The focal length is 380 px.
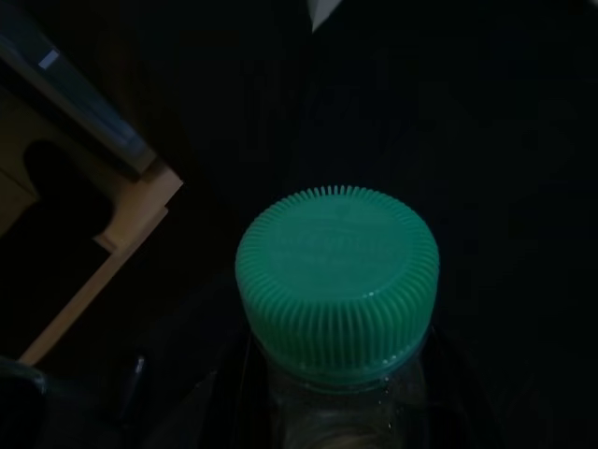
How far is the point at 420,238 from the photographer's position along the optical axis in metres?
0.071

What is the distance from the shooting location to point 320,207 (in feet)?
0.245

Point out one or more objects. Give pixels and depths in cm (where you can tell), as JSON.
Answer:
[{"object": "green ribbed cap", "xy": [338, 286], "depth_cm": 6.2}, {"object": "clear bottle", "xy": [342, 412]}]

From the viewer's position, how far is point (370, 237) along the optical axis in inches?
2.70

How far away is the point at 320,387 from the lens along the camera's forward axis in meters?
0.066

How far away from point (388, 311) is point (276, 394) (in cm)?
3.0

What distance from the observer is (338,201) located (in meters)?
0.076

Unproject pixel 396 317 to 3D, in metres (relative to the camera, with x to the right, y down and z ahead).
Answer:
(0.016, 0.016, 0.061)

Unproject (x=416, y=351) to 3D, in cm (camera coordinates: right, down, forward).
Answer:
(2.1, 2.4, 6.8)

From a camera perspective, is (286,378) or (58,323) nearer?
(286,378)

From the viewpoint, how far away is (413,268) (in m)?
0.065

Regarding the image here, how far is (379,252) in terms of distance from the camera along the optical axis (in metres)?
0.066

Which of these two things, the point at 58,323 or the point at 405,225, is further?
the point at 58,323

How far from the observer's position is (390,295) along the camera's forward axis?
6.1cm

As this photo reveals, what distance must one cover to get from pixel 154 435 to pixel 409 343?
1.94 inches

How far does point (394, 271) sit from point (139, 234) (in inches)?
26.34

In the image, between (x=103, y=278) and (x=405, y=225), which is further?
(x=103, y=278)
